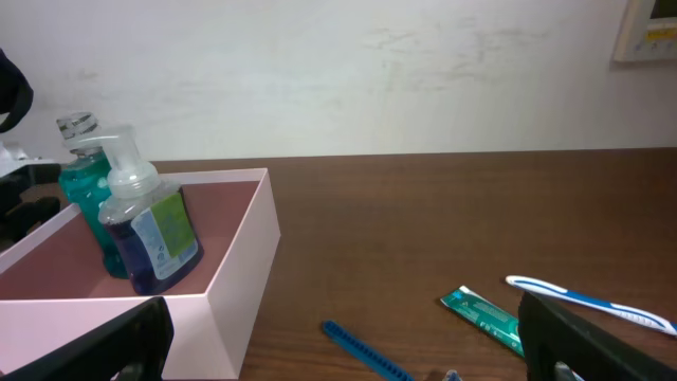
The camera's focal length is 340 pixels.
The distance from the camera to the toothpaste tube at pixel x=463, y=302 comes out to 30.0cm.
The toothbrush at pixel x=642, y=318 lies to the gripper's right.
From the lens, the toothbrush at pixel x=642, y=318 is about 27.5cm away.
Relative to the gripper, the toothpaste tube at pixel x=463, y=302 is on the right.
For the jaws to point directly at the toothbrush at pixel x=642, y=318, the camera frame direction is down.
